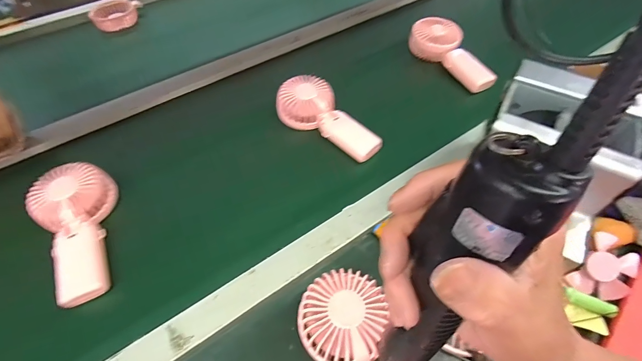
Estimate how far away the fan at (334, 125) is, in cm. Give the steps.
Endpoints: (278, 89), (382, 142)
Actual size ≈ 18.1 cm
Size in pixels = √((382 − 278)² + (142 − 89)²) = 117 px
Focal length ≈ 320 px
Depth = focal length × actual size / size in pixels = 320 × 18.1 / 117 = 49.5 cm
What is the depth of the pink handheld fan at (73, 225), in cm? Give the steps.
Endpoints: (71, 162), (71, 307)
Actual size ≈ 17.8 cm
Size in pixels = 307 − 162 = 145 px
Depth = focal length × actual size / size in pixels = 320 × 17.8 / 145 = 39.3 cm
